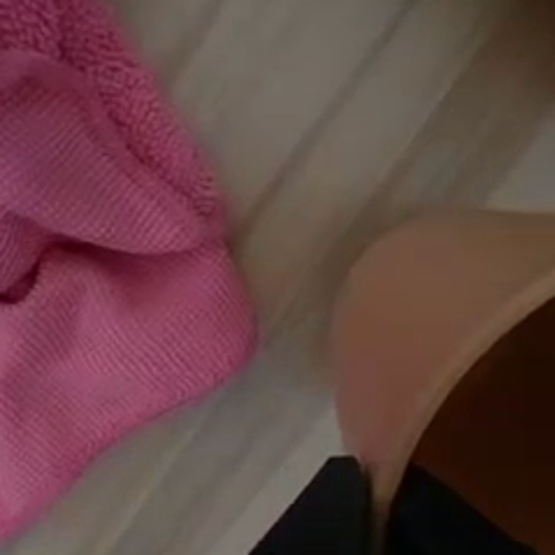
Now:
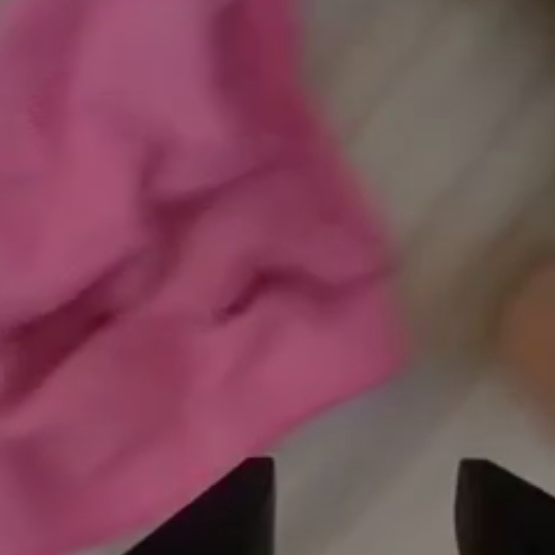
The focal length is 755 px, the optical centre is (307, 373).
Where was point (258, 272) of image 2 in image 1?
[36, 241]
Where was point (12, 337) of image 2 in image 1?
out of view
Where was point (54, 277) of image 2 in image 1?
out of view
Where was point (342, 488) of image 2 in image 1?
[190, 513]
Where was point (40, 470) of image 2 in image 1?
out of view
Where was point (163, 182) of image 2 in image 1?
out of view
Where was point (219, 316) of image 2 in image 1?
out of view
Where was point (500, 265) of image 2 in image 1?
[377, 231]
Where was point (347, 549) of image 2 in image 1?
out of view
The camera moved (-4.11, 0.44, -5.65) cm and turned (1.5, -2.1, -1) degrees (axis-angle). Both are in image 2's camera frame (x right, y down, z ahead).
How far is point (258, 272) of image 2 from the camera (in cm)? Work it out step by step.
Match in image 1: (36, 241)
Lens distortion: small
With the camera's turn undone = (36, 241) rotated by (-1.5, 2.1, 1) degrees = (70, 258)
Disparity in x = 70 - 258 = -188 px
Pixels from centre = 70 - 307 = -237 px
Depth = (focal length * move right - pixels from centre * move ahead) / disparity = (755 * (-4.11) - (-237) * (-5.65)) / (-188) = (-3103.05 - 1339.05) / (-188) = -4442.1 / (-188) = 23.6 cm
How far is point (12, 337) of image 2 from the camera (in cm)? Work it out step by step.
Match in image 1: out of view, so can't triangulate
Depth by eye ≈ 24.1 cm
